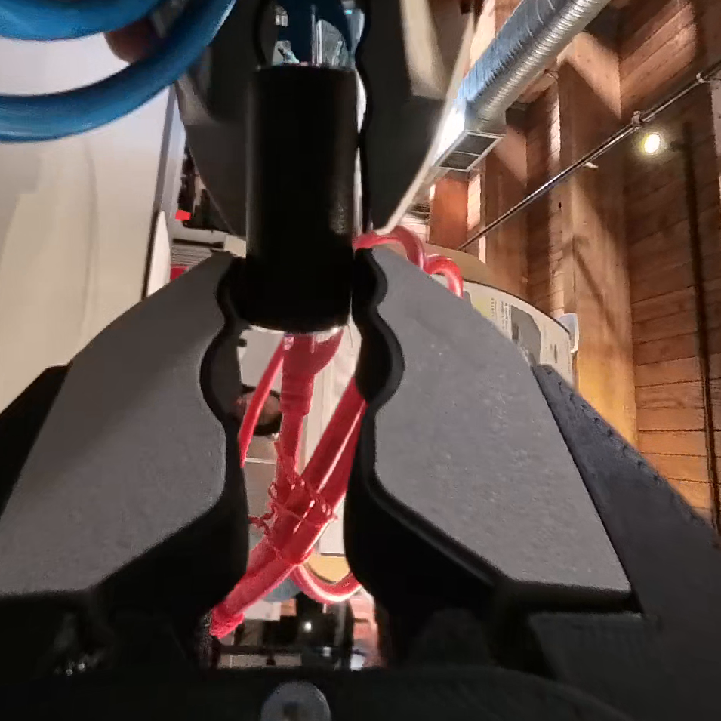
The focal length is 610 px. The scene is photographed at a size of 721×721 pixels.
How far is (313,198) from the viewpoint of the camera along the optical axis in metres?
0.114

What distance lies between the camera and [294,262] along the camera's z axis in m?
0.116

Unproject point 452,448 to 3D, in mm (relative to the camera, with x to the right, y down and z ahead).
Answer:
(12, 11, 83)

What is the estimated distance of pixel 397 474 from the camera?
0.079 metres

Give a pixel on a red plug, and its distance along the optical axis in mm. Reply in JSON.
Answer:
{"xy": [304, 366], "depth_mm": 150}

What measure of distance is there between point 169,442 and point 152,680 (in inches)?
1.25

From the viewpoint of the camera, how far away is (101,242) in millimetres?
263

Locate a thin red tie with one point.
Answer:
[296,500]

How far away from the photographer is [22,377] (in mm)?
174

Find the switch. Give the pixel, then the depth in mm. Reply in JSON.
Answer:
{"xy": [300, 194], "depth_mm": 113}

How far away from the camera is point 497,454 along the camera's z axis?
0.083 m

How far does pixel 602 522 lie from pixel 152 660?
0.167ft

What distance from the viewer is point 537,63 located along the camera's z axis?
3.756 m

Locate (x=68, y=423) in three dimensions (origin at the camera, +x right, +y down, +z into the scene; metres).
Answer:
(-0.041, 0.008, 0.082)

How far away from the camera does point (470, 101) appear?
14.329ft

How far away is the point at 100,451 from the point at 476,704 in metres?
0.052
